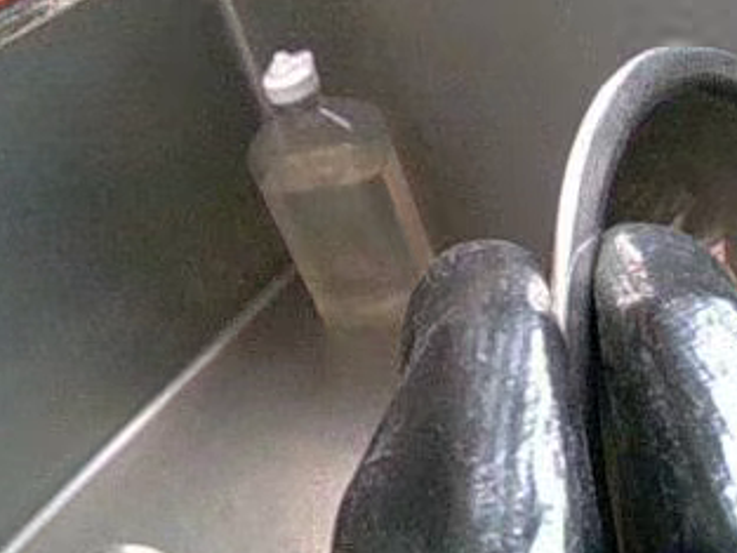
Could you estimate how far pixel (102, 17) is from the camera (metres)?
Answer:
About 0.500m.
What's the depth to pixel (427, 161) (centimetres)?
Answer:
About 53.1cm.
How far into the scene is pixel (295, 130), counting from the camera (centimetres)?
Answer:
About 49.3cm.
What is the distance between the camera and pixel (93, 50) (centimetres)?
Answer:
About 49.8cm.
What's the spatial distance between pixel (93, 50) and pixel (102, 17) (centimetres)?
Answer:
About 1.8cm.
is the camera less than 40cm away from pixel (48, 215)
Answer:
No.
